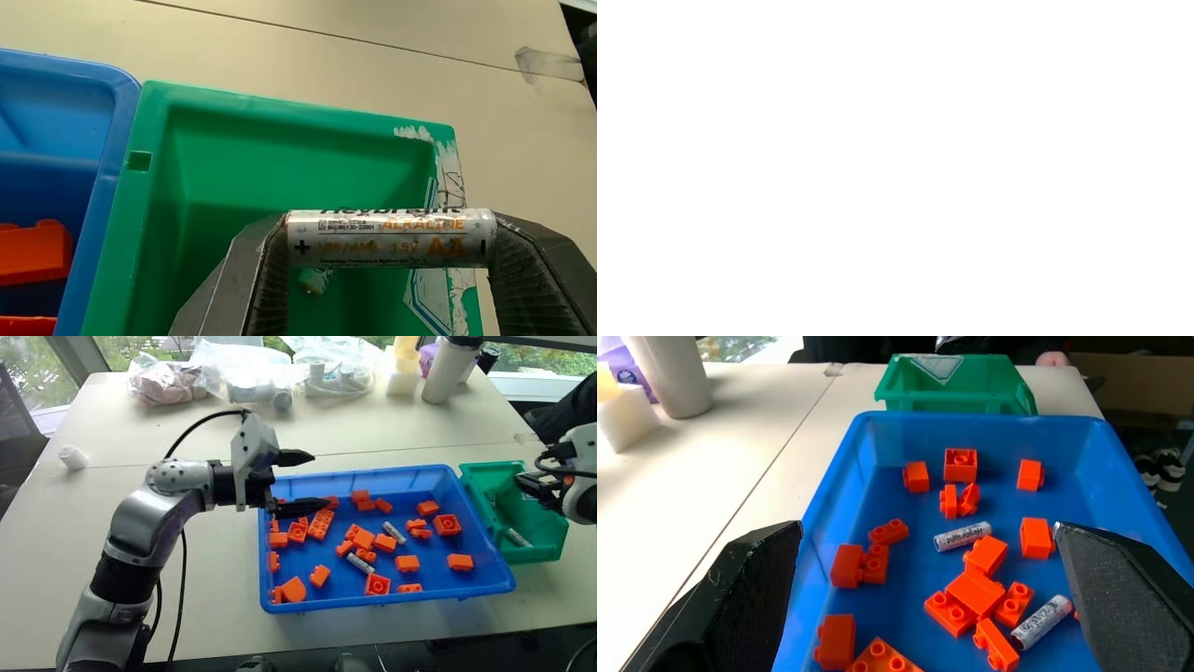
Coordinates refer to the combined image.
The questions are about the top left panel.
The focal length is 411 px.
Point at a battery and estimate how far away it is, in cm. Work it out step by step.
Position in the image: (392, 239)
Opposite edges: (390, 209), (390, 266)
Size in the image = 266 − 209 = 57 px
True size ≈ 1.3 cm
Distance = focal length × true size / size in the image = 411 × 1.3 / 57 = 9.4 cm
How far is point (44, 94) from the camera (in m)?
0.149
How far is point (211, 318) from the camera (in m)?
0.062
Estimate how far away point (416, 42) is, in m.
0.315
